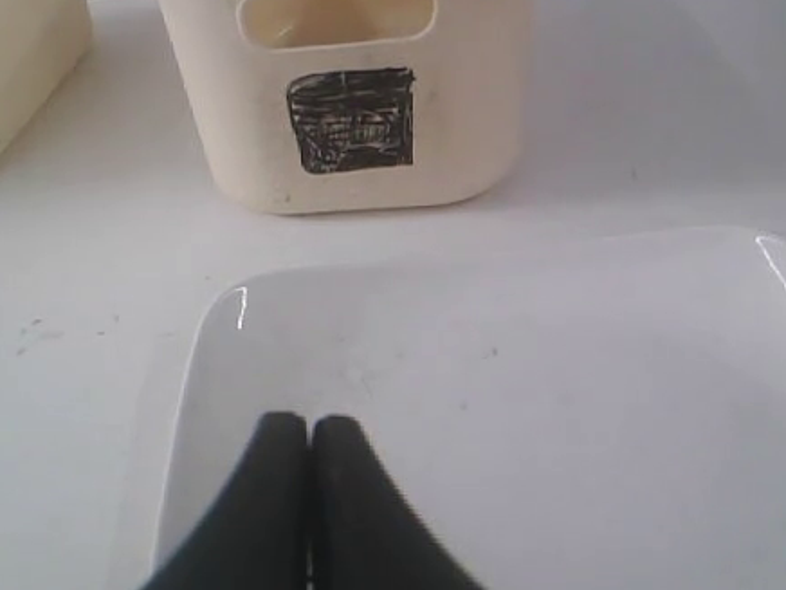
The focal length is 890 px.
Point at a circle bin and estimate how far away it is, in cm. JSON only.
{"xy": [348, 20], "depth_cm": 59.2}
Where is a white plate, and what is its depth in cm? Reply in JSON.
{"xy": [633, 426], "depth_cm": 32.1}
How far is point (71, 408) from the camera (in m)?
0.37
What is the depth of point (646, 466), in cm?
30.7
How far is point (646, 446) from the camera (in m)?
0.31
